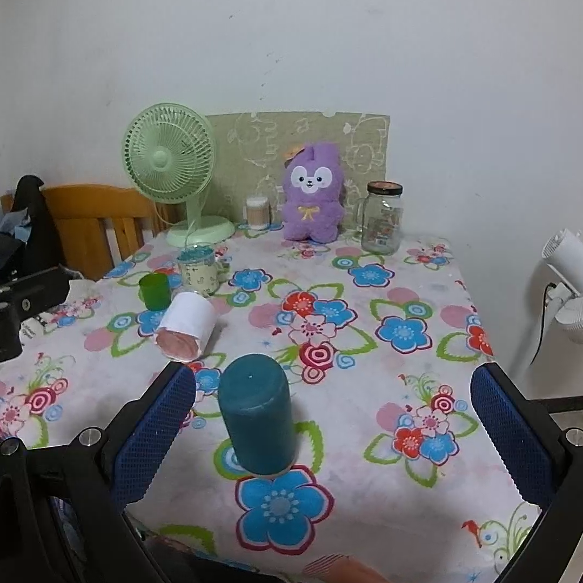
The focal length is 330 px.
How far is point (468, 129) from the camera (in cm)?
69.1
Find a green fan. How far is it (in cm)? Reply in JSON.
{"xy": [167, 149], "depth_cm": 57.1}
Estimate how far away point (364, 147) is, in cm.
74.4
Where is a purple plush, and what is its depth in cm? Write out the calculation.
Pixel: (314, 174)
Edge pixels: (285, 192), (340, 192)
Apparent size = 340 − 285 = 55 px
Actual size ≈ 12.3 cm
Distance from the camera = focal length × actual size ÷ apparent size = 330 × 12.3 ÷ 55 = 73.8 cm
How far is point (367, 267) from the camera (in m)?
0.644
